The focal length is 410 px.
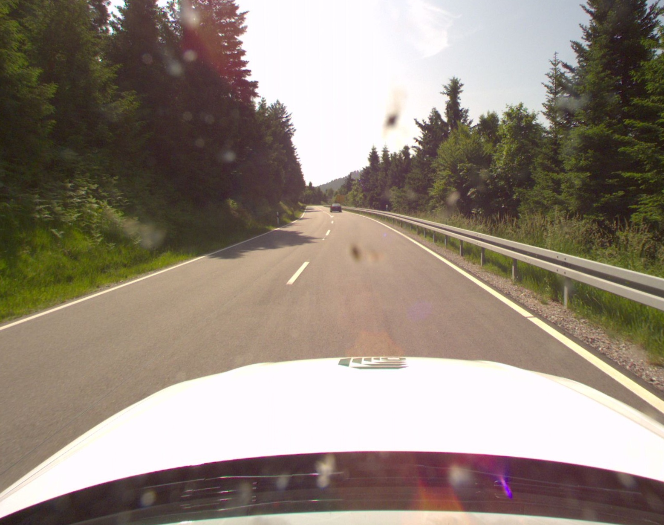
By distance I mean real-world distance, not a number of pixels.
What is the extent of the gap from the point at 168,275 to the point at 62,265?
3.07 meters

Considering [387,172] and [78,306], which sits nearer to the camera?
[78,306]

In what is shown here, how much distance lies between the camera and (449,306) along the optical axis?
6075mm

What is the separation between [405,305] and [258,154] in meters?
35.3

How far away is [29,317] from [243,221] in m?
23.5

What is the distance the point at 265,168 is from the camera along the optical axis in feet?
128

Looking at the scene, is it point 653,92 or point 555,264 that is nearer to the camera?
point 555,264

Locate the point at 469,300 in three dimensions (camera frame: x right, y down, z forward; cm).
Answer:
(213, 56, 631)

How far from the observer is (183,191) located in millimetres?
26118

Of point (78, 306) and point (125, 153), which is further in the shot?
point (125, 153)

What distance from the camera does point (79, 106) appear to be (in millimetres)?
18363

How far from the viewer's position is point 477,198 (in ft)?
91.4

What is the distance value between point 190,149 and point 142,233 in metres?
9.16

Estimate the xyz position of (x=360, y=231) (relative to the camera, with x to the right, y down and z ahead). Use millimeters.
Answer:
(1626, -1671, 22108)

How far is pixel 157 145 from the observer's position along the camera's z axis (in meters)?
22.7

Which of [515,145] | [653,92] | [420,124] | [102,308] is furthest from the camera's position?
[420,124]

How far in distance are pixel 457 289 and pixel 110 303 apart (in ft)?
19.0

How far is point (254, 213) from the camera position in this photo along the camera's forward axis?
36.5m

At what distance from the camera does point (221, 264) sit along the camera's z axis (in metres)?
11.6

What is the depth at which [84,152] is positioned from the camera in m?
17.5

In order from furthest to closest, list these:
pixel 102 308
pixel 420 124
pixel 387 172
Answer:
1. pixel 387 172
2. pixel 420 124
3. pixel 102 308

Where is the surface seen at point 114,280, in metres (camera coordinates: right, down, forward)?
(-5.00, 0.35, 10.28)

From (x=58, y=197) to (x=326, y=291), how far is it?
1157cm
